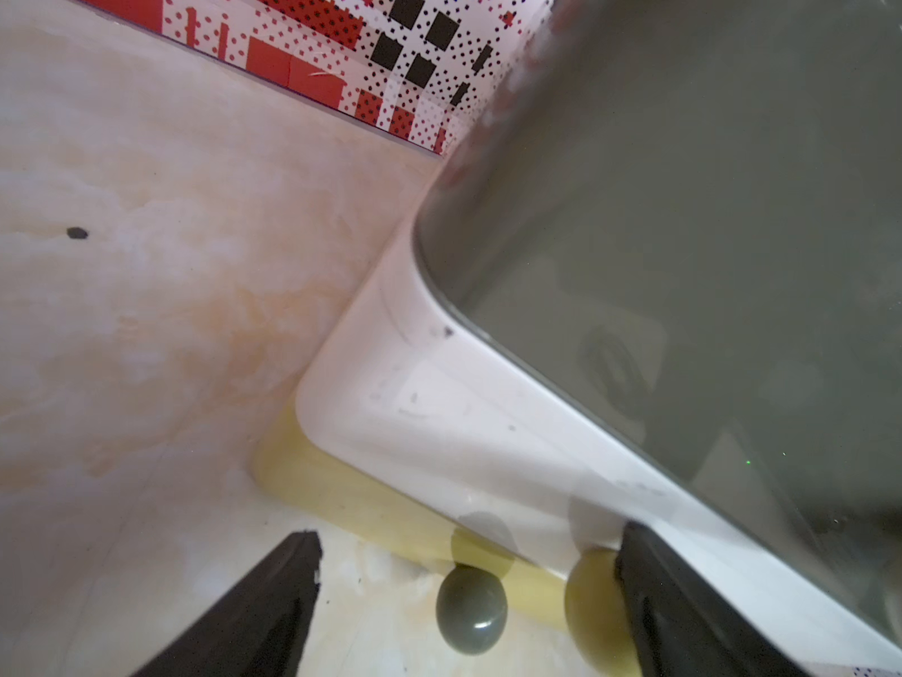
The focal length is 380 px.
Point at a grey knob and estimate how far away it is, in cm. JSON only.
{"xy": [472, 600], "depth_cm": 14.1}
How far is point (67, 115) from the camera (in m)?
0.175
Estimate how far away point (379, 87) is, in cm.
31.8
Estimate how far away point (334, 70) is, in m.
0.298
